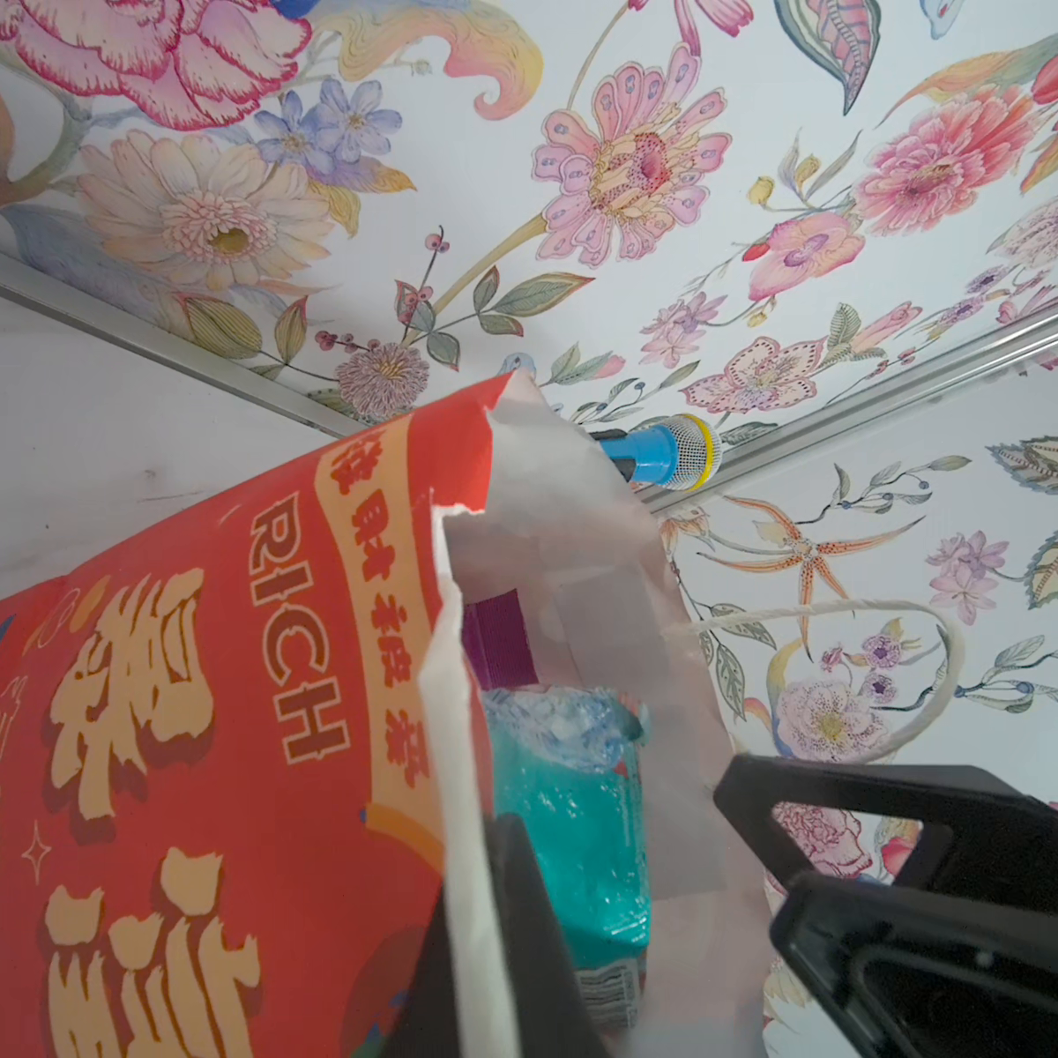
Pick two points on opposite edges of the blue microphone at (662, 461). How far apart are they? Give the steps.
Physical size ≈ 4.3 cm
Edge pixels: (654, 424), (668, 488)
Apparent size = √((668 - 654)² + (488 - 424)²) = 66 px
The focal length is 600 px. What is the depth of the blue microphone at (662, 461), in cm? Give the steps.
Distance = focal length · physical size / apparent size = 600 · 4.3 / 66 = 39.1 cm
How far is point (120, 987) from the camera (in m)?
0.126
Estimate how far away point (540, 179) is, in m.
0.403
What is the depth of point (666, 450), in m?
0.404
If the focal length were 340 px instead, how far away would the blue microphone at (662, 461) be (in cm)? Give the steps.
Distance = focal length · physical size / apparent size = 340 · 4.3 / 66 = 22.2 cm
